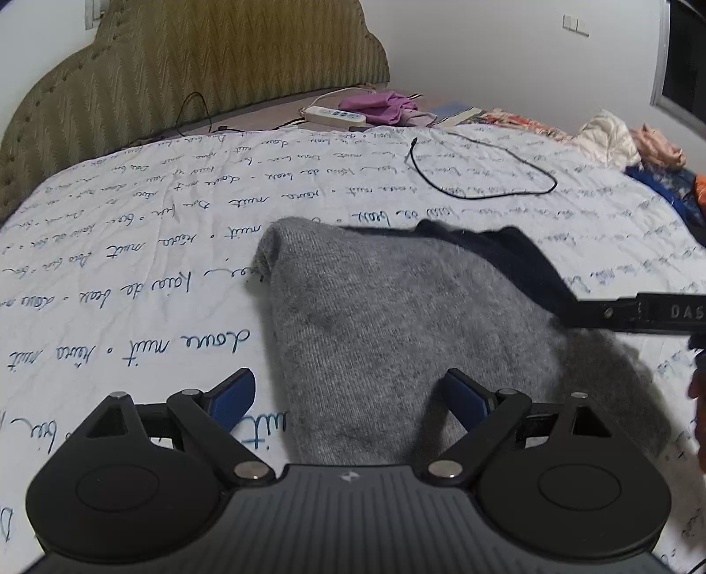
Relative to the camera, the point at (376,392) sits at a depth of 0.151 metres.
Comparing the point at (381,214) with the point at (466,342), the object at greater depth is the point at (381,214).
The vector from the point at (376,392) to the point at (466,342) has a length of 0.057 metres.
The depth of the point at (544,67) is 1.326 metres.
